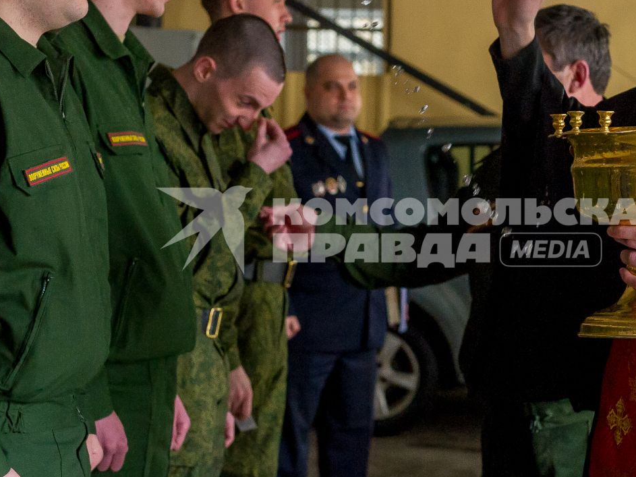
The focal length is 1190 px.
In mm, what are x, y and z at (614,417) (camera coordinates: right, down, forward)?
(487, 294, 1919)

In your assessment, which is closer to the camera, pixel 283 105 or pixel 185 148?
pixel 185 148

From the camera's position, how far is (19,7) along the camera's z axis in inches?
84.0

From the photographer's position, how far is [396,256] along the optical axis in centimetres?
325

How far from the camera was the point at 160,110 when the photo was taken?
115 inches

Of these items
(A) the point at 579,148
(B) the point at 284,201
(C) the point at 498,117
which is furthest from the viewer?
(C) the point at 498,117

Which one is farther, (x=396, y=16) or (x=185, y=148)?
(x=396, y=16)

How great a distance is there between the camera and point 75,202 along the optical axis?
6.90 feet

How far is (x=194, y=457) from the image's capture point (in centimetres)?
278

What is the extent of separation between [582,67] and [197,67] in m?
0.97

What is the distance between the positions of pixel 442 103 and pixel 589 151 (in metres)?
7.68

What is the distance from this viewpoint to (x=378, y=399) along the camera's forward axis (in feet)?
20.3

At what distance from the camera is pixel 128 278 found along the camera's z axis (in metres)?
2.41

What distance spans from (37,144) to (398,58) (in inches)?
309

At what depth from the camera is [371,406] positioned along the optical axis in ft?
14.0

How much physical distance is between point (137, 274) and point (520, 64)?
34.9 inches

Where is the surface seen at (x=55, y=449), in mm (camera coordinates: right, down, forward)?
(-446, 359, 2069)

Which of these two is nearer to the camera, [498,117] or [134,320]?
[134,320]

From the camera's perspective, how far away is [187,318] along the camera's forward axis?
8.09ft

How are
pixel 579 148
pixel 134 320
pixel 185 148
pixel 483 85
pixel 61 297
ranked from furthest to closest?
pixel 483 85, pixel 185 148, pixel 134 320, pixel 61 297, pixel 579 148

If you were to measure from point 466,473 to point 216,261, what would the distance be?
3.04 m

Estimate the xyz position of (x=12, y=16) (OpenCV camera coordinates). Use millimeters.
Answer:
(-537, -391, 2139)

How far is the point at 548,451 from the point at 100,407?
947 millimetres
